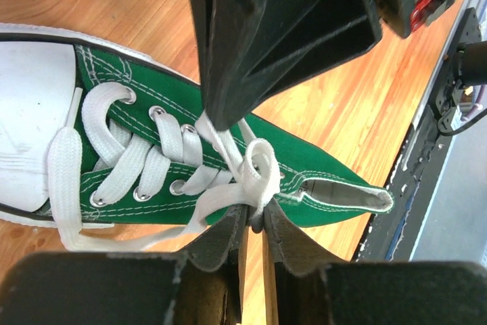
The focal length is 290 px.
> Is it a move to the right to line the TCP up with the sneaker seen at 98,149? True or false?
False
